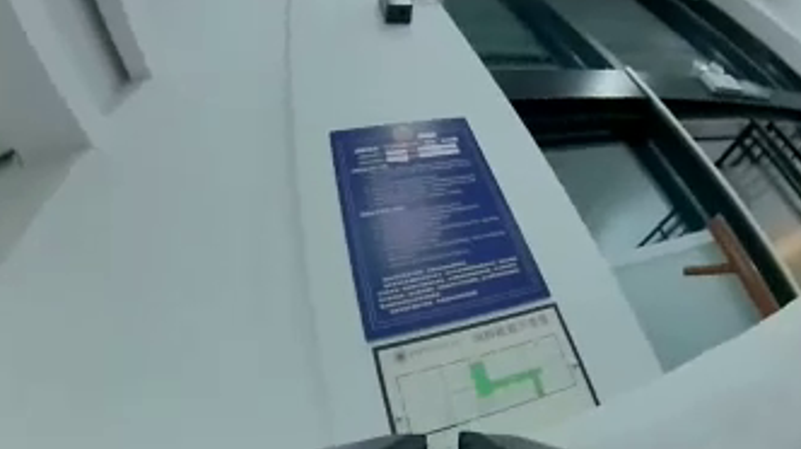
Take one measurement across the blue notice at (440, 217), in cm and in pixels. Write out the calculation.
Real size ≈ 28.8 cm
Edges: (349, 237), (505, 204)
Size in the image = √((505 - 349)² + (237 - 204)²) = 159 px
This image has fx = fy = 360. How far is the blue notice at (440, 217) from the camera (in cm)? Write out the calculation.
Distance = focal length × real size / size in the image = 360 × 28.8 / 159 = 65.2 cm
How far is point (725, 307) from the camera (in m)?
1.081
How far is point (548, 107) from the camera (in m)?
1.369
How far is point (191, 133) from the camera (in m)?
0.709
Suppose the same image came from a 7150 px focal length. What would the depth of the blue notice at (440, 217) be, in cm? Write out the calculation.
Distance = focal length × real size / size in the image = 7150 × 28.8 / 159 = 1295.1 cm
